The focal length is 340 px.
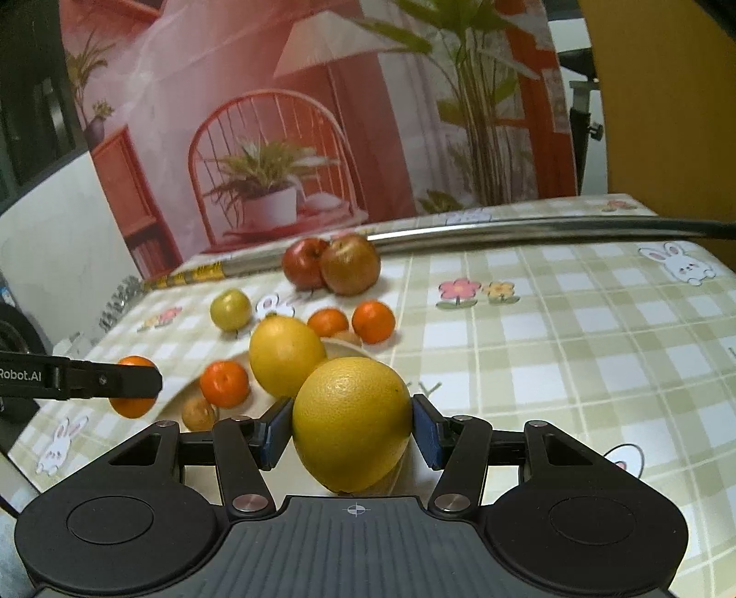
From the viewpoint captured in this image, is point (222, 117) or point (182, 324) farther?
point (222, 117)

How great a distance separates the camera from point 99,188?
1.046m

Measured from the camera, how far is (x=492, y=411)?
0.202m

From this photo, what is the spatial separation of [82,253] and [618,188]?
69.24 inches

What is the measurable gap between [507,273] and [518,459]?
281 millimetres

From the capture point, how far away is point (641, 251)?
0.286 metres

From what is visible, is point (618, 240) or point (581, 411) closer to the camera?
point (581, 411)

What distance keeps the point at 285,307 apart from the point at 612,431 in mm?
335

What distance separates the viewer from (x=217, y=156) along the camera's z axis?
70.9 centimetres

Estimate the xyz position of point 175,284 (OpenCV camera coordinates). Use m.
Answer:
(-0.328, -0.073, 0.574)

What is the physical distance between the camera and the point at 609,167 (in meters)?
0.458

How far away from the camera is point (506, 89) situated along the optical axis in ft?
1.748

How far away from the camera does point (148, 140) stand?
691mm

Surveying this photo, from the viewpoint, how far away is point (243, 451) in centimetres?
7.6

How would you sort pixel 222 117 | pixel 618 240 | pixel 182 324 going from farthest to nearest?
pixel 222 117, pixel 182 324, pixel 618 240

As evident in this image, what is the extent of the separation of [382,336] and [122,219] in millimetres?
966

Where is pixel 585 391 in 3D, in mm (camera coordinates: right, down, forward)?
(151, 43, 186)

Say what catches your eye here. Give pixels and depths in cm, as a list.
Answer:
- small brownish fruit (199, 414): 23.1 cm
- big yellow citrus (352, 423): 11.7 cm
